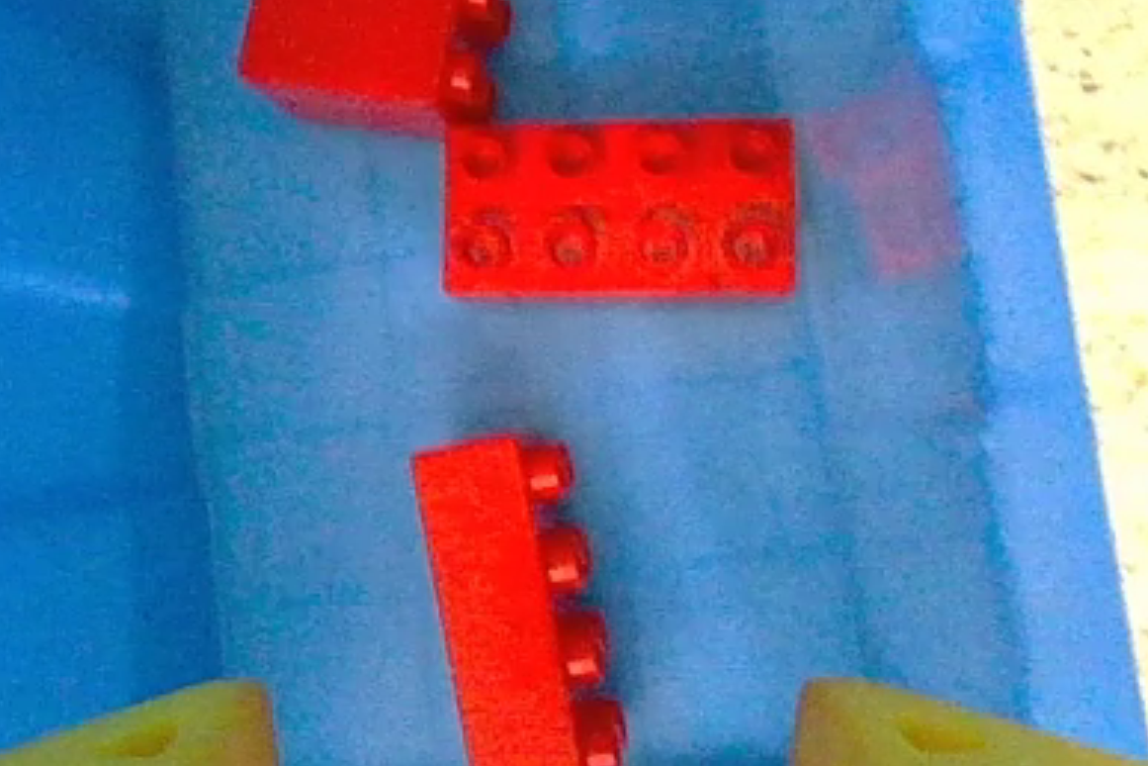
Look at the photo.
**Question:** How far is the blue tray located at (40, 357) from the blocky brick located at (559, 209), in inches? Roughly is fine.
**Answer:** About 4 in.

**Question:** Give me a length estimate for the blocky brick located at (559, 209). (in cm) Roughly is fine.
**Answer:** Around 6 cm long.

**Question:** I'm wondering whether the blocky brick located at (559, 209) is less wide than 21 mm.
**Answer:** No.

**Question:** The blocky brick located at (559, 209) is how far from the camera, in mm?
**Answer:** Maybe 212 mm.

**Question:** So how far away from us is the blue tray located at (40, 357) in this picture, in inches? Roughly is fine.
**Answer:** Estimated at 7 in.

